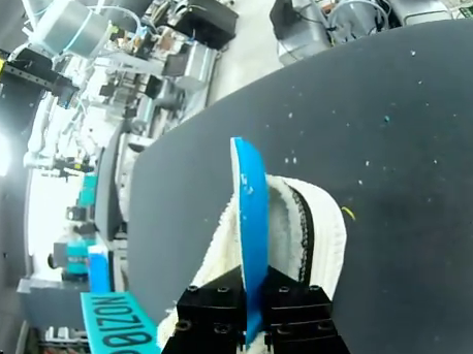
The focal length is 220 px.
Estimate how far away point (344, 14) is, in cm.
61.6
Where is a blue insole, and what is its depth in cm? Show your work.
Location: (249, 216)
Opposite edges: (241, 241), (269, 239)
Apparent size = √((269 − 241)² + (241 − 239)²) = 28 px
Physical size ≈ 1.2 cm
Depth = focal length × physical size ÷ apparent size = 220 × 1.2 ÷ 28 = 9.4 cm
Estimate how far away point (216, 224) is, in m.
0.248
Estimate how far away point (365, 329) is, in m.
0.116
